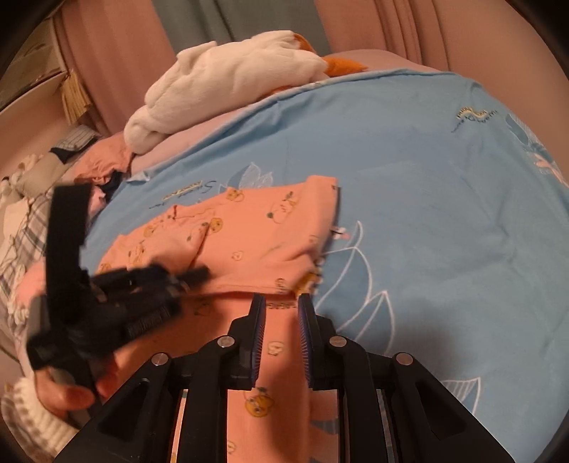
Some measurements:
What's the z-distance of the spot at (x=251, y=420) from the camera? 113 mm
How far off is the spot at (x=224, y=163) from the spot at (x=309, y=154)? 177 mm
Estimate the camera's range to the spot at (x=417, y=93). 293 mm
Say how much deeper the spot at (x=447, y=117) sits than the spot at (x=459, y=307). 138 mm
